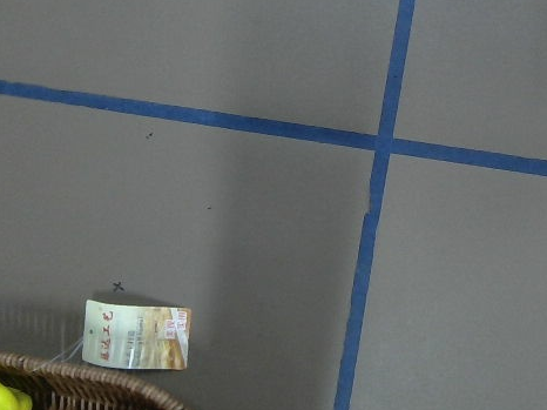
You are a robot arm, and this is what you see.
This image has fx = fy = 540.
**I want to know how far the paper tag is from the camera.
(a) 36 cm
(b) 68 cm**
(a)

**I want to know how far the dark wicker basket is from the camera.
(a) 18 cm
(b) 36 cm
(c) 74 cm**
(b)

**How about the paper tag, does it exceed 3 cm across?
(a) Yes
(b) No**
(a)

**Determine the length of the paper tag.
(a) 7 cm
(b) 2 cm
(c) 13 cm
(d) 4 cm**
(a)

